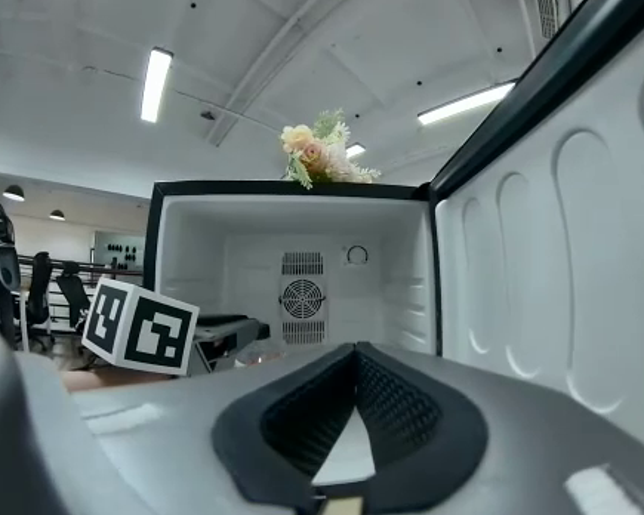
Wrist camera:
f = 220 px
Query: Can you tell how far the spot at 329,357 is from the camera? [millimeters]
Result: That's 99 mm.
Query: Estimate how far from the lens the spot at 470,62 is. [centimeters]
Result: Depth: 173.0 cm.
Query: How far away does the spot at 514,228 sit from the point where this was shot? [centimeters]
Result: Maybe 12.3 cm.
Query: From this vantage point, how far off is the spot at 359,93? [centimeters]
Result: Around 259.2 cm.
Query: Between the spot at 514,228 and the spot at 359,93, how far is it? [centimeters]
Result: They're about 335.7 cm apart.
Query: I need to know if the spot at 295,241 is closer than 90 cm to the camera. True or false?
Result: True
